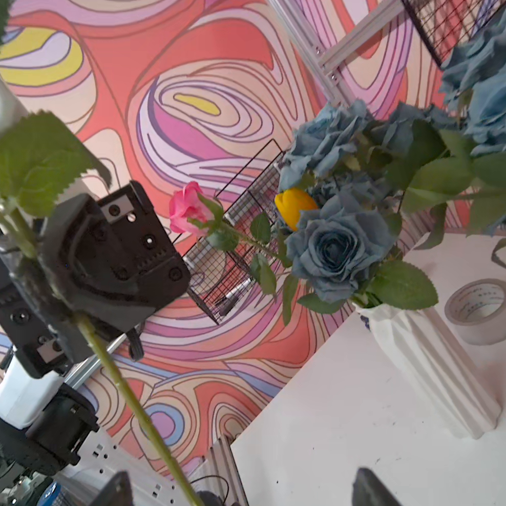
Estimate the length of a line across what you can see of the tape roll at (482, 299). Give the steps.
Real span ≈ 10.6 cm
Opposite edges: (466, 284), (503, 339)
Span in the image = √((503 − 466)² + (339 − 284)²) = 66 px
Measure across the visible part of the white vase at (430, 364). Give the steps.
Real span ≈ 7.7 cm
Opposite edges: (408, 381), (459, 344)
Span in the image = √((459 − 408)² + (381 − 344)²) = 63 px
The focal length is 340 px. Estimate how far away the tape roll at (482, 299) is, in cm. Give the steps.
Depth = focal length × real span ÷ span in the image = 340 × 10.6 ÷ 66 = 54.6 cm
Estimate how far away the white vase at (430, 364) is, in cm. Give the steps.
Depth = focal length × real span ÷ span in the image = 340 × 7.7 ÷ 63 = 41.6 cm
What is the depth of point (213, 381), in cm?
85.7
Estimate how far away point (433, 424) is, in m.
0.521
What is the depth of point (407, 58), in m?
0.631
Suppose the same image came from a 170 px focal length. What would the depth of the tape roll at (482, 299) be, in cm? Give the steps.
Depth = focal length × real span ÷ span in the image = 170 × 10.6 ÷ 66 = 27.3 cm
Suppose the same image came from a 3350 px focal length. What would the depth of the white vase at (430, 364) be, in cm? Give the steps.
Depth = focal length × real span ÷ span in the image = 3350 × 7.7 ÷ 63 = 409.4 cm
